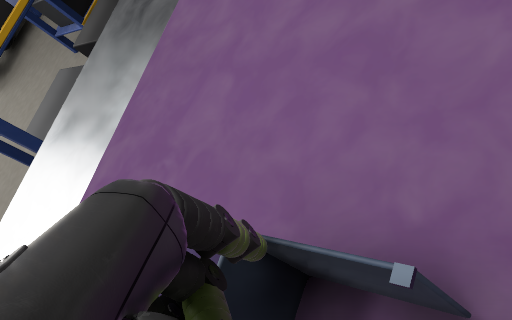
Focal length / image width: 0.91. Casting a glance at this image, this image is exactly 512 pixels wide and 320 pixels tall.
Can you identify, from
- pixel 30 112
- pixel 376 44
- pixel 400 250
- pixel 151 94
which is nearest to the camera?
pixel 400 250

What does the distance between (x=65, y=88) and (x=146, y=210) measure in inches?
75.51

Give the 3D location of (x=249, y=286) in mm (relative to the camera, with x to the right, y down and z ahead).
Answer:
(-4, 68, 253)

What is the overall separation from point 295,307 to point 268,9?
292 mm

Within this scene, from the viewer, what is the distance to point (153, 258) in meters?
0.113

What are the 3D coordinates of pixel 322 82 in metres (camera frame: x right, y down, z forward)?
(0.052, -0.060, 0.364)

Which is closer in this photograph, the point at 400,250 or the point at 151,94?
the point at 400,250

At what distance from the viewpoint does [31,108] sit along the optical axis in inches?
125.94

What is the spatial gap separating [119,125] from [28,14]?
2812mm

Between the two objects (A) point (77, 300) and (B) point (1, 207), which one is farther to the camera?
(B) point (1, 207)

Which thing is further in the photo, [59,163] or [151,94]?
[59,163]

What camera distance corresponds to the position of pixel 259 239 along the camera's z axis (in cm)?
21.1

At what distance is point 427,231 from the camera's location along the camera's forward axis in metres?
0.259

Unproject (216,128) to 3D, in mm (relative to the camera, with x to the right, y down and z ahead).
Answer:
(-35, -28, 419)

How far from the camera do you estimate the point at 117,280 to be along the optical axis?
0.098 m

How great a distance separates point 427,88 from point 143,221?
0.238 meters

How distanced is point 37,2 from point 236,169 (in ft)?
9.497

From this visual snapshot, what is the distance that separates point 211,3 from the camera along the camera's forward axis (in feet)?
1.747

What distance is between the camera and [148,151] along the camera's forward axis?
470mm

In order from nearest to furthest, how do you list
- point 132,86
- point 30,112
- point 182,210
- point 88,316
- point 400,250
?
point 88,316
point 182,210
point 400,250
point 132,86
point 30,112

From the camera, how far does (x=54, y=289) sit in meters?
0.086

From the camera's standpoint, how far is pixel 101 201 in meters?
0.122

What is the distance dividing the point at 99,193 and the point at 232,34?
0.373 m
